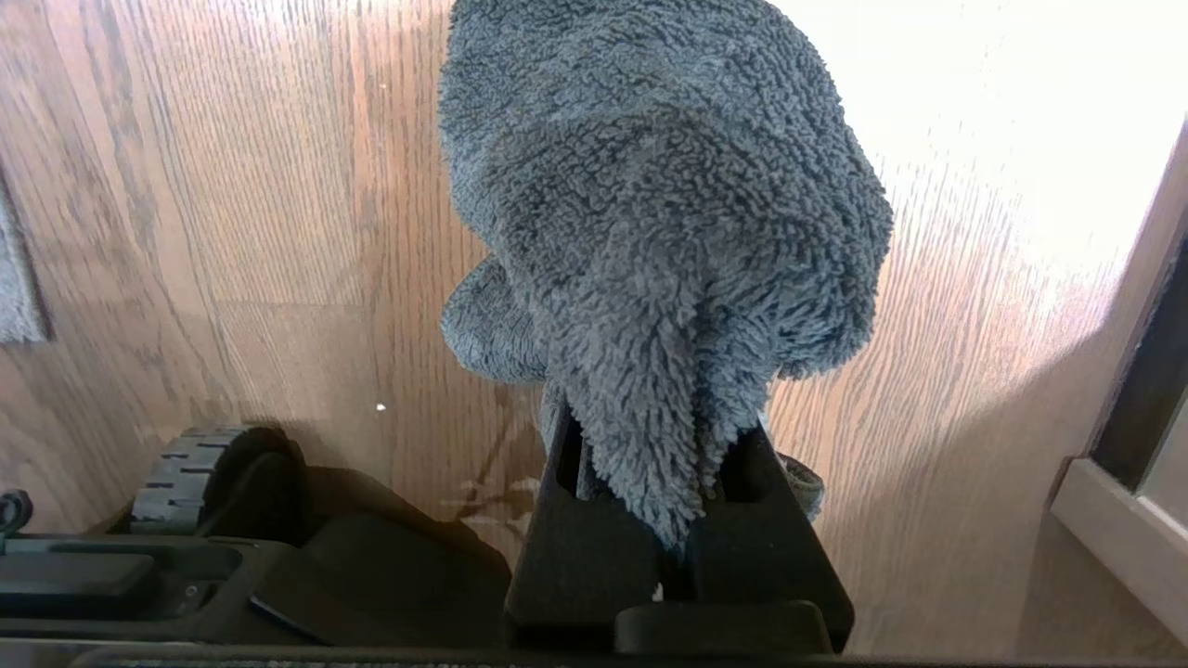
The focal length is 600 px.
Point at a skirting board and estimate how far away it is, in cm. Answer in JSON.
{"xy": [1124, 527], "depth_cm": 46.6}
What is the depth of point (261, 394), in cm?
53.0
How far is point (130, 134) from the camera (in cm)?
44.8
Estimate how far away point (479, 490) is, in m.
0.559
